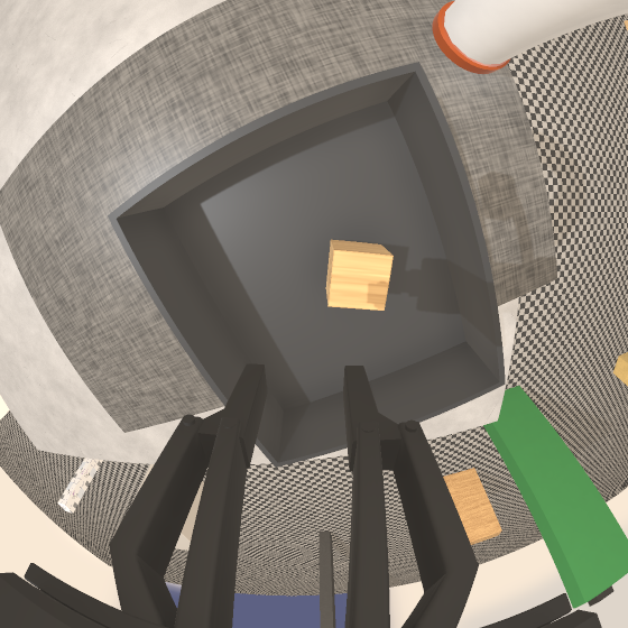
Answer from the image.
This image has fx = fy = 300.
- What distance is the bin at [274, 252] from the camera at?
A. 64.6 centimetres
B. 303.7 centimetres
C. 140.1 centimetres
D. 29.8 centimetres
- D. 29.8 centimetres
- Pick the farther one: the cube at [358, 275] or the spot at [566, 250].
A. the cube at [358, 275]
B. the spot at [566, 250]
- B. the spot at [566, 250]
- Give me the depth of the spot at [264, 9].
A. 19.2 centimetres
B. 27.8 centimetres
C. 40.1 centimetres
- A. 19.2 centimetres
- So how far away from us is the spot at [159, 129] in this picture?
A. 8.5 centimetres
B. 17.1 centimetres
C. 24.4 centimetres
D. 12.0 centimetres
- C. 24.4 centimetres
